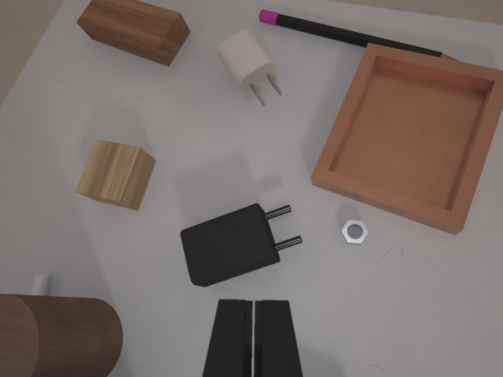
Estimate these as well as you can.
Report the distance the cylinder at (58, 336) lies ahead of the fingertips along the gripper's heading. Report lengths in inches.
1.1 inches.

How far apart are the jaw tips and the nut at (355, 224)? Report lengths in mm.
100 millimetres.

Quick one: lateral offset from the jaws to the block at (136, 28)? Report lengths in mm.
Left by 88 millimetres.

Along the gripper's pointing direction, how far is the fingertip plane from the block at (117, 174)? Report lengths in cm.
11.6 centimetres.

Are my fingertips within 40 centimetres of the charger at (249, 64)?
Yes.

